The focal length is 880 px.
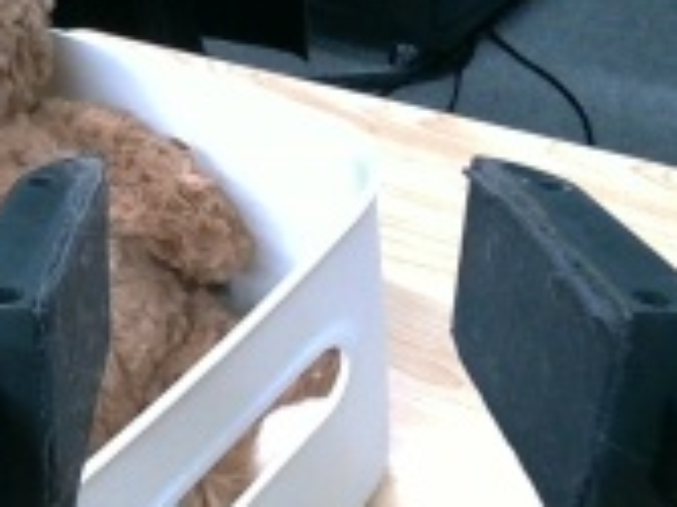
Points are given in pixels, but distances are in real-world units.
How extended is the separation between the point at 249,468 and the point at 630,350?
23.9cm

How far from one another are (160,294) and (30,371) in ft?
0.829

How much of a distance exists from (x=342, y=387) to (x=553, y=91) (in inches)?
59.10

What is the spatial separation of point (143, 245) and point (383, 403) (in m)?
0.100

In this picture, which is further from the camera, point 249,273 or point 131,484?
point 249,273

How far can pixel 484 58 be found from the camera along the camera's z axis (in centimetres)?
179.7

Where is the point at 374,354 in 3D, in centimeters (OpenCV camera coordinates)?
(1.0, 3.2, 28.7)

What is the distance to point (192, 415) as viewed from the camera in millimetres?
210

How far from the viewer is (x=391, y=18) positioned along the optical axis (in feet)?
5.541

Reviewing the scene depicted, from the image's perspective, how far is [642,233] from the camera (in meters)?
0.442

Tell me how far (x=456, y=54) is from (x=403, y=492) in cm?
154.7

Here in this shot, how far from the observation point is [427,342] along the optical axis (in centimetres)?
40.1

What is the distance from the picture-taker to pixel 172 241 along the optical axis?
12.05 inches

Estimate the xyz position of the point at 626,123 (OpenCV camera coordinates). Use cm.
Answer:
(48.8, -22.7, 158.9)

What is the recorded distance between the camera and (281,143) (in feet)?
0.963

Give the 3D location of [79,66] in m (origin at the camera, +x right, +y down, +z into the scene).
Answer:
(-0.106, -0.076, 0.345)

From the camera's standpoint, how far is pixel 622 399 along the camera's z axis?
7.9cm

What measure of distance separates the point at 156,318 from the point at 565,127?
1.374m

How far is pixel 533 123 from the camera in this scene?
5.301 feet
